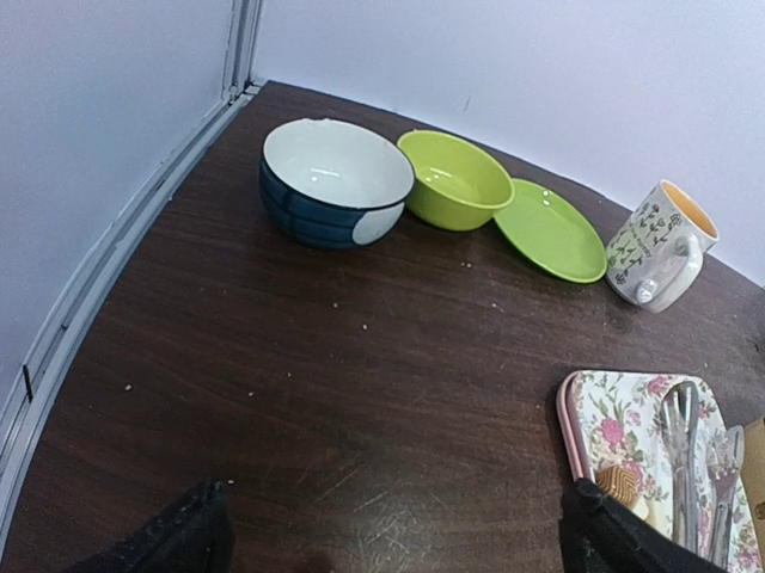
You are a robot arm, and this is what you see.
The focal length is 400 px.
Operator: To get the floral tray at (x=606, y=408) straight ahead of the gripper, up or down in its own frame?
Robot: down
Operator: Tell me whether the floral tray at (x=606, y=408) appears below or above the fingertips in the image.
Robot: above
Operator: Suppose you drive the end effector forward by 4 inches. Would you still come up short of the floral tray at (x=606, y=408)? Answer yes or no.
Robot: yes
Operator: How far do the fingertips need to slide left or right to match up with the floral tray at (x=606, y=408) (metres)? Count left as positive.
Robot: -0.167
